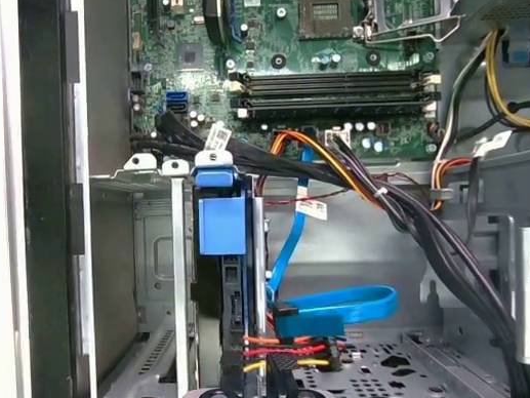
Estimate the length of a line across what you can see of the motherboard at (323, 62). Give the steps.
Real size ~ 24.4 cm
Edges: (131, 62), (436, 62)
Apparent size = 436 - 131 = 305 px
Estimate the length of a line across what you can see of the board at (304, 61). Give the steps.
Real size ~ 24.3 cm
Edges: (131, 61), (436, 61)
Apparent size = 436 - 131 = 305 px
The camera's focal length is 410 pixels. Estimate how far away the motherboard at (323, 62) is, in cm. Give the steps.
Depth = focal length * real size / apparent size = 410 * 24.4 / 305 = 32.8 cm
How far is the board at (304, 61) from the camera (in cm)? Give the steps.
Depth = focal length * real size / apparent size = 410 * 24.3 / 305 = 32.7 cm
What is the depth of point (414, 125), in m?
0.32
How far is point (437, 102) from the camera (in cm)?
30.6
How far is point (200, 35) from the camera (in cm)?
32.8
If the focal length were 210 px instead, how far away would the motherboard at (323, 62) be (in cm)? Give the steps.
Depth = focal length * real size / apparent size = 210 * 24.4 / 305 = 16.8 cm
